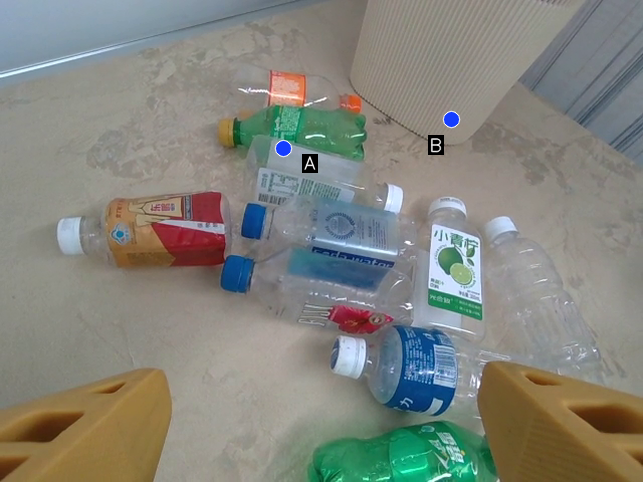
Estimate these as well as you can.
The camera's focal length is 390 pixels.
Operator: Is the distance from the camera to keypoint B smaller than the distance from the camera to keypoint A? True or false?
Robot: False.
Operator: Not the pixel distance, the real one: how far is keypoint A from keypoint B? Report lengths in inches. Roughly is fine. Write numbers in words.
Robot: Ten inches.
